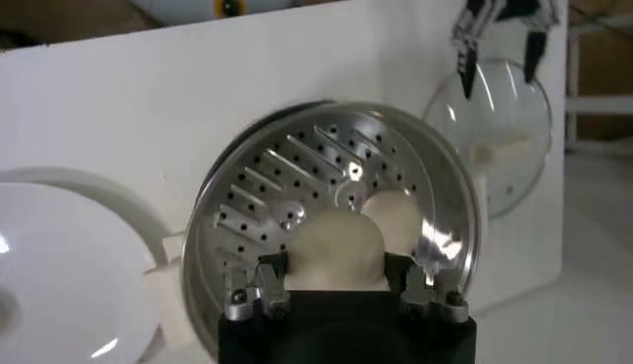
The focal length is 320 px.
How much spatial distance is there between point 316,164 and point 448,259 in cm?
19.1

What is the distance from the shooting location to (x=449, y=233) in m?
0.38

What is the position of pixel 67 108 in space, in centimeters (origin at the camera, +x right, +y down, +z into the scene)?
(-31.5, -9.4, 40.0)

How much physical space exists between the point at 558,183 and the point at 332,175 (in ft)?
1.79

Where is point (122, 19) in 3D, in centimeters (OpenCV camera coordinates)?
(-59.3, -49.1, 96.1)

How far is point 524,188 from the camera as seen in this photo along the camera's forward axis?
2.021ft

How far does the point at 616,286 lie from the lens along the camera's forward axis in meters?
0.67

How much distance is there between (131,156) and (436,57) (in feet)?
1.57

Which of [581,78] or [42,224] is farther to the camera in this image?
[581,78]

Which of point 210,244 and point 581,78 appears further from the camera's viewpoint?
point 581,78

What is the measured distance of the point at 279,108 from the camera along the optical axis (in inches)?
18.44

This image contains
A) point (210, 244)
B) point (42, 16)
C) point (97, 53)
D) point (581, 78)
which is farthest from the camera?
point (581, 78)

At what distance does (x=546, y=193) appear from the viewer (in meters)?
0.64

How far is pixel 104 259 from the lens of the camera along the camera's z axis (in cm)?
44.1

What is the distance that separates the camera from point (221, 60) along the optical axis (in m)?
0.43

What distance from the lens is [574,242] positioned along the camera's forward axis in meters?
0.83

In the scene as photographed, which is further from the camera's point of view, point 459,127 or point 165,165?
point 459,127

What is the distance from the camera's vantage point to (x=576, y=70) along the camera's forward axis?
160.0 centimetres

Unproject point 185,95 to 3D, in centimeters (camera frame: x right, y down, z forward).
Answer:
(-18.1, -11.8, 43.2)

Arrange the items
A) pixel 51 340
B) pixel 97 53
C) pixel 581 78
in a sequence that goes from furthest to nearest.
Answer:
pixel 581 78, pixel 51 340, pixel 97 53

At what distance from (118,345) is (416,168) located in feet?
1.61

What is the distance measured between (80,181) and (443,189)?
18.07 inches
